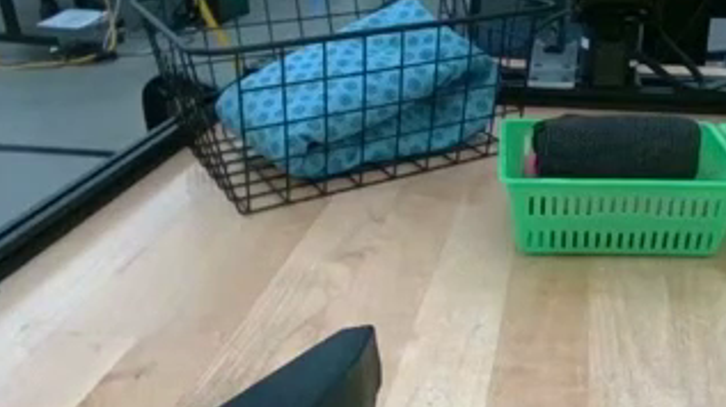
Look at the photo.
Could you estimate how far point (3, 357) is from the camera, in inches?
16.6 in, roughly.
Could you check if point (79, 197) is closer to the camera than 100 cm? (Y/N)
Y
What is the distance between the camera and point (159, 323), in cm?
The depth is 43.9 cm.
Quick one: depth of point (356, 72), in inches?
23.7 in.
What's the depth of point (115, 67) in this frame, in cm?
434.2 cm or so.
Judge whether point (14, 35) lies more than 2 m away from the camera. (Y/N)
Y
